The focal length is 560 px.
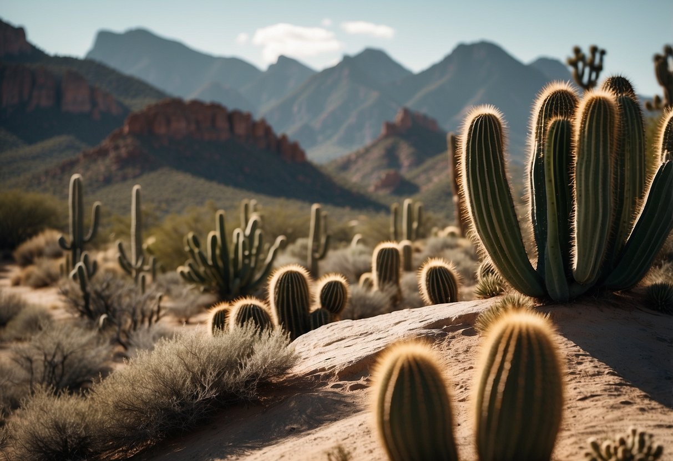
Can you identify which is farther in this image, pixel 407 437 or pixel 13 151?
pixel 13 151

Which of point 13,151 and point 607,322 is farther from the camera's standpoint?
point 13,151

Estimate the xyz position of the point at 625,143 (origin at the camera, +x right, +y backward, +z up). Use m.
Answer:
(2.87, -5.57, 0.87)

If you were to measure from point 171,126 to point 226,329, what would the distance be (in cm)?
5666

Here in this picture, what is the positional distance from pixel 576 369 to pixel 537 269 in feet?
5.01

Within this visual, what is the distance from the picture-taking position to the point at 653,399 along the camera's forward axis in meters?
3.56

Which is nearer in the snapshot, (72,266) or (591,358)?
(591,358)

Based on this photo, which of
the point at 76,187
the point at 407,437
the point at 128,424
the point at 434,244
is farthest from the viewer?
the point at 434,244

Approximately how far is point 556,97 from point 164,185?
44178 mm

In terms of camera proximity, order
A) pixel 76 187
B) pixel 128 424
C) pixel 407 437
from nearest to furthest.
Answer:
1. pixel 407 437
2. pixel 128 424
3. pixel 76 187

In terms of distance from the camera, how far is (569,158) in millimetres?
5094

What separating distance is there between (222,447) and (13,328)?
32.9 feet

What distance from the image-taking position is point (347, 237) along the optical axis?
27.1 meters

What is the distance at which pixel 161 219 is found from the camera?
119ft

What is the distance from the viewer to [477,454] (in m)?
2.91

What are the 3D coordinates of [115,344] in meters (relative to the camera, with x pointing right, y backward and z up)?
(-4.25, -10.80, -2.21)

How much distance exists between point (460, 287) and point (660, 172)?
5.85 m

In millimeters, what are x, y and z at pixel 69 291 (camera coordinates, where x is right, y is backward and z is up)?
(-6137, -12898, -1397)

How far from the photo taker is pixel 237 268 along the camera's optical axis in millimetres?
12922

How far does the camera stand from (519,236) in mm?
5180

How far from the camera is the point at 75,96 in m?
72.4

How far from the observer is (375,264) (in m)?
10.3

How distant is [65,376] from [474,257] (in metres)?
11.0
